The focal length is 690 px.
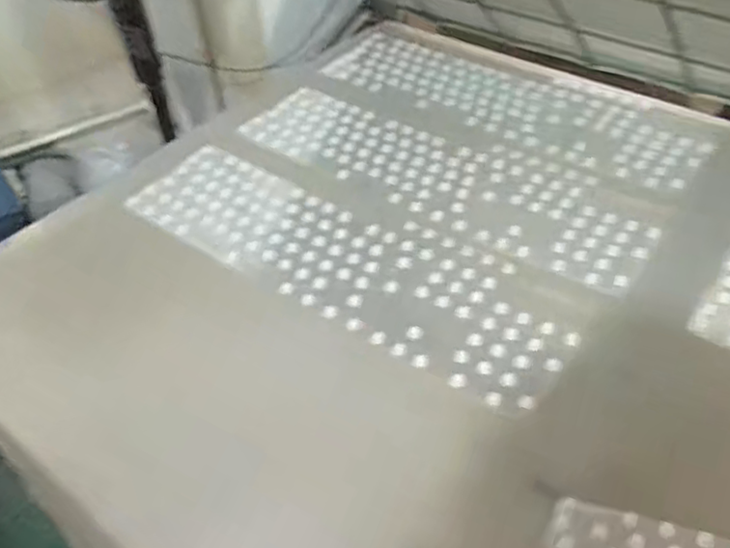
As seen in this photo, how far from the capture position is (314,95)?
29.22 inches

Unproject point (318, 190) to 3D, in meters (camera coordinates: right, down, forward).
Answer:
(-0.043, -0.076, 0.628)

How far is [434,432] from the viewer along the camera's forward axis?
0.442 meters

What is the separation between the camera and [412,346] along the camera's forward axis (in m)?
0.495

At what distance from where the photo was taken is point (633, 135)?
657mm

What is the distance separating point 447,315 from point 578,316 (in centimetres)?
9.4

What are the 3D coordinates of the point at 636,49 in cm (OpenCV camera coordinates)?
(24.4, -20.2, 62.0)

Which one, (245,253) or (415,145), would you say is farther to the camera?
(415,145)

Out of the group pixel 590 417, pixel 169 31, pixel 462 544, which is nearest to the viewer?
pixel 462 544

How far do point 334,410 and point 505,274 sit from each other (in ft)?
0.580

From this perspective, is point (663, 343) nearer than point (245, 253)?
Yes

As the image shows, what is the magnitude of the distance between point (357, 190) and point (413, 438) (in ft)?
0.853

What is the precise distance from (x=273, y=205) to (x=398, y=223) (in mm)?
115

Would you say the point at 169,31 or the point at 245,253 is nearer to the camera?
the point at 245,253

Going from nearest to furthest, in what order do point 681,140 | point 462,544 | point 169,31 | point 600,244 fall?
point 462,544
point 600,244
point 681,140
point 169,31

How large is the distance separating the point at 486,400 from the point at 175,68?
1.386m

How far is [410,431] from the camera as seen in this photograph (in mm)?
443

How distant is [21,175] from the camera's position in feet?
5.575

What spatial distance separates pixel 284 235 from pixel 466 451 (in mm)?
249

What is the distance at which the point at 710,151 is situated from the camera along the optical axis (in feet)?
2.040

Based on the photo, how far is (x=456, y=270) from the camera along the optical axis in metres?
0.547

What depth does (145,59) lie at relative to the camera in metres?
1.423

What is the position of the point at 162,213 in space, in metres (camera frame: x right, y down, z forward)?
(-0.179, -0.053, 0.611)
